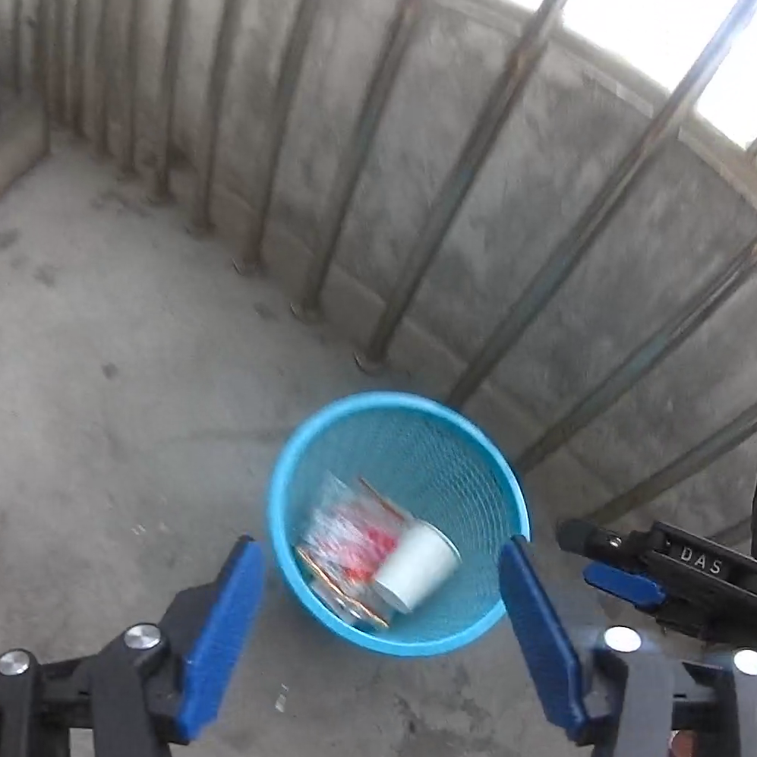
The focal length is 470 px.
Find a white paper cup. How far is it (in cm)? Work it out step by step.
Position in the image: (415, 566)
Opposite edges: (389, 607), (442, 532)
Apparent size = sqrt((442 - 389)**2 + (607 - 532)**2) = 92 px
True size ~ 10.3 cm
Distance = focal length * true size / apparent size = 470 * 10.3 / 92 = 52.6 cm
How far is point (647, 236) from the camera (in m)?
0.479
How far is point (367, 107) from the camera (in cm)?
43.6
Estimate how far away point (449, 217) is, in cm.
48.4
